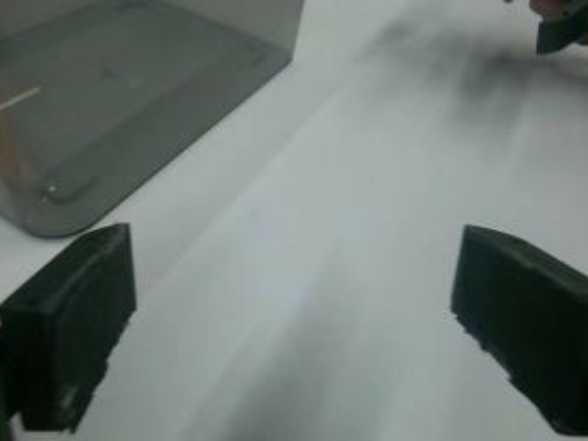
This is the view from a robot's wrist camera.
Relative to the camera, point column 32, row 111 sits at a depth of 13.1cm.
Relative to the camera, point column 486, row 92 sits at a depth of 31.6cm.
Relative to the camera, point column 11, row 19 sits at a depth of 10.3cm.
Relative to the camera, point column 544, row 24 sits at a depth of 23.6cm.
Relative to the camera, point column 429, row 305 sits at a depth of 18.2cm.
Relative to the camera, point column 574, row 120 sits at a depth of 31.2cm.
